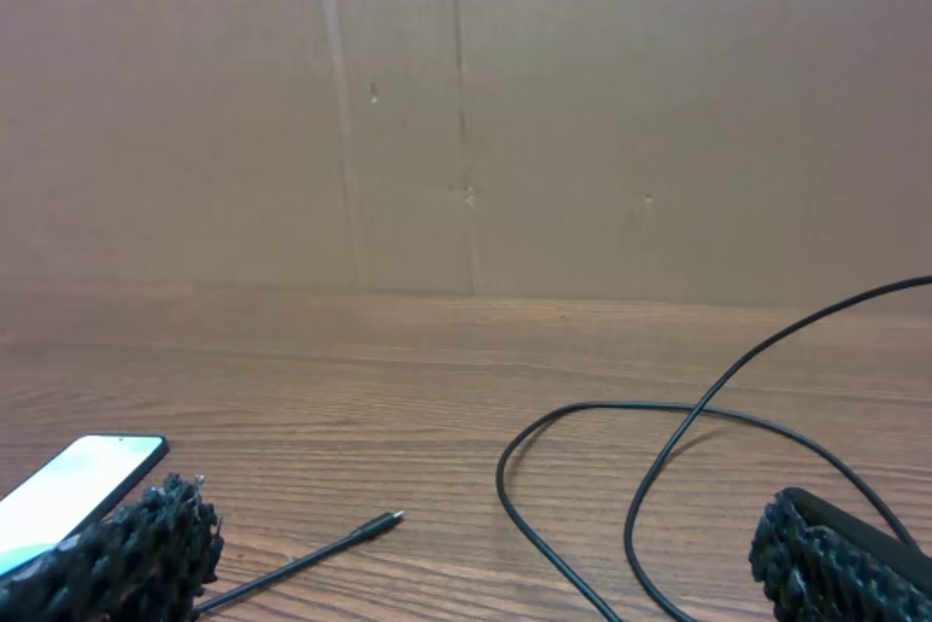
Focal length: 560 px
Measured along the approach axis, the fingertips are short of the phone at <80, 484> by 8.7 in.
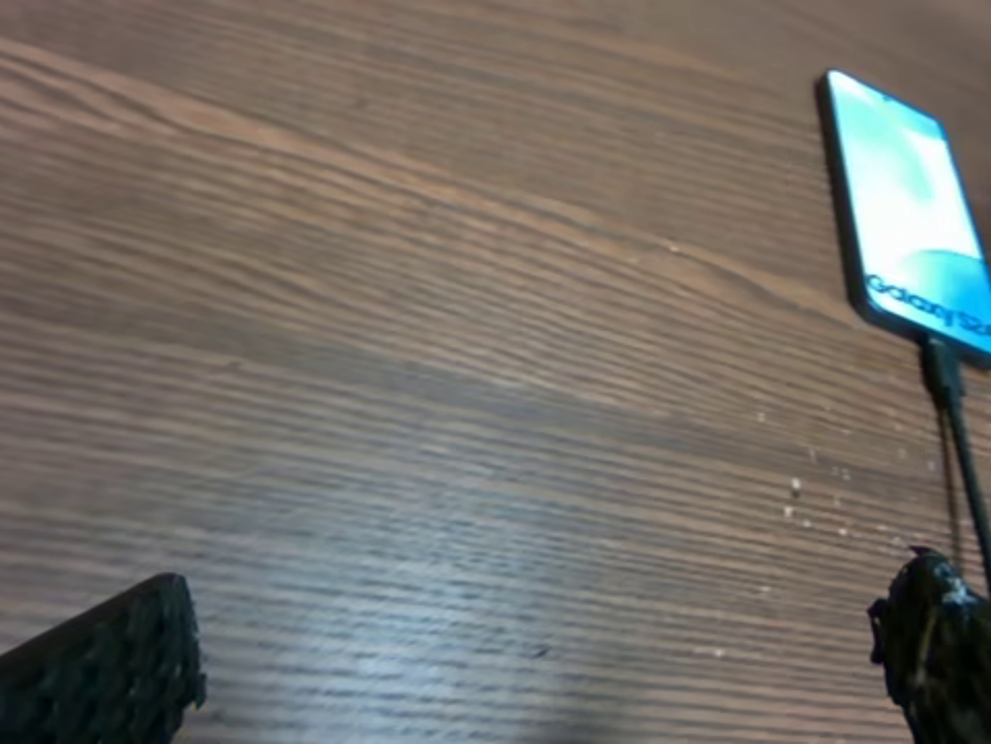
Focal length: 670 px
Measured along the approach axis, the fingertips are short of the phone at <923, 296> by 7.1 in.
